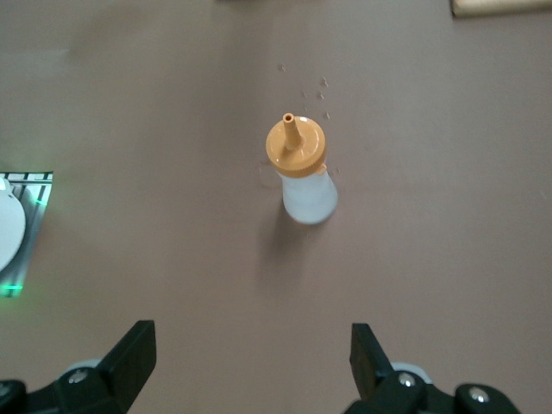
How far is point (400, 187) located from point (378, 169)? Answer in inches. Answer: 1.5
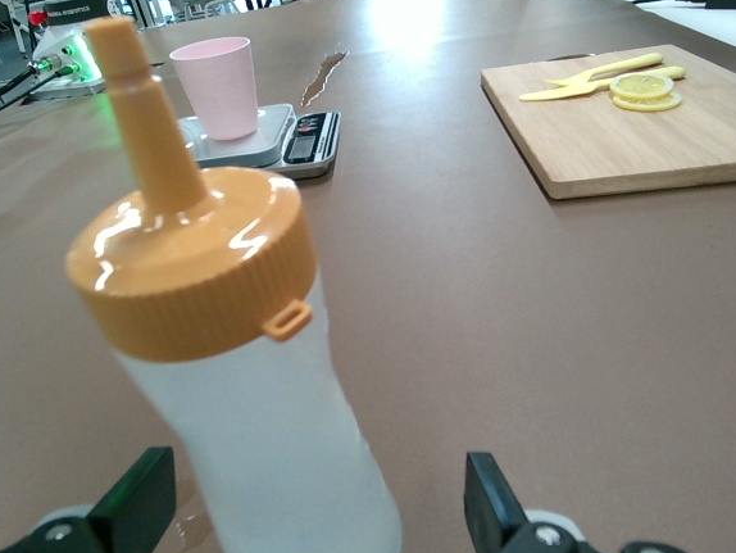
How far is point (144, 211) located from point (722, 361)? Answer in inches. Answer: 10.9
